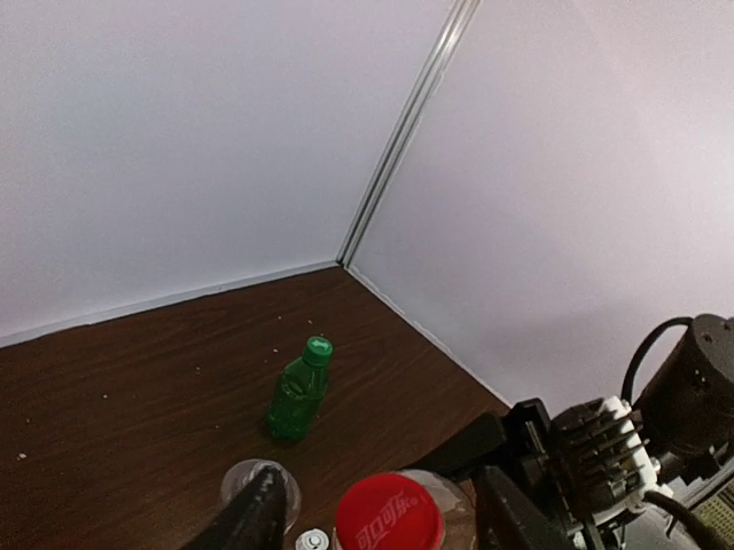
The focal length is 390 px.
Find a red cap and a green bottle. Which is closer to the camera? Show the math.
Red cap: pixel (385, 512), depth ≈ 9.2 cm
Green bottle: pixel (302, 386), depth ≈ 42.4 cm
Comparison: 9.2 < 42.4
Closer to the camera: red cap
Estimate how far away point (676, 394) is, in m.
0.15
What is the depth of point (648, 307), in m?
0.59
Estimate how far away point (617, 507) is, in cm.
8.8
